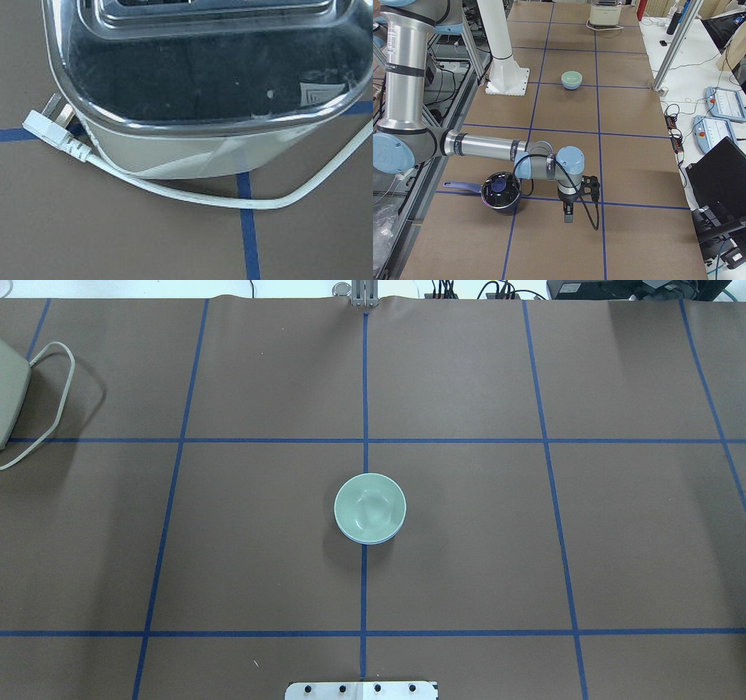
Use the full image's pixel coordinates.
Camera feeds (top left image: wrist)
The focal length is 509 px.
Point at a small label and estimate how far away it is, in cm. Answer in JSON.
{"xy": [324, 90], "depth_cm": 22.0}
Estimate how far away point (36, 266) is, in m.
0.39
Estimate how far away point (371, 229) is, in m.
0.39
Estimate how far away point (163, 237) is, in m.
0.39
